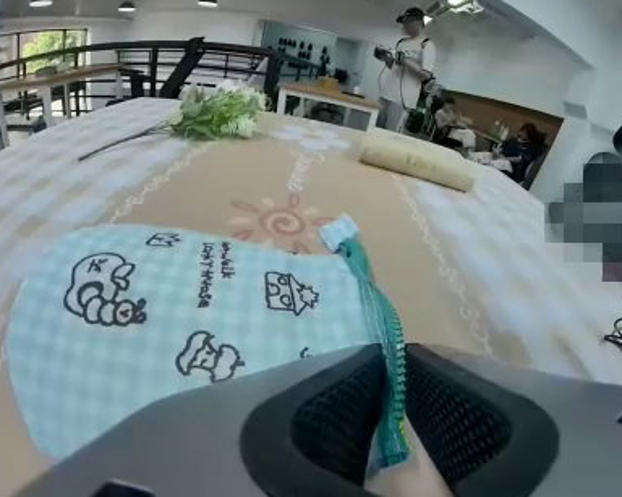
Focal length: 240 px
Q: Tell me how far into the scene pixel (509, 250) sits, measured from the camera. [mm]
A: Approximately 254 millimetres.
Q: What's nearer the camera in this picture, the pouch at pixel (178, 316) or pixel (457, 128)?
A: The pouch at pixel (178, 316).
Q: Tell me the distance from the viewpoint to pixel (562, 49). [mm]
A: Approximately 1365 millimetres.
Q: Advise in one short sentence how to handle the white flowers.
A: Grip them gently by the stem so the petals aren't crushed.
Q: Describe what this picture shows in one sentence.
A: A gripper holds the green zipper edge of a light blue checked pouch with cartoon drawings on a cloth-covered table, with white flowers, a beige rolled-looking item and people in a large room beyond.
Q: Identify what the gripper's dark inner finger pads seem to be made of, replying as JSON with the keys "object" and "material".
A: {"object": "gripper finger pads", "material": "rubber or soft plastic"}
Q: Distance from camera to pixel (577, 83) minus distance to pixel (507, 272): what is it? [mm]
A: Approximately 1358 millimetres.
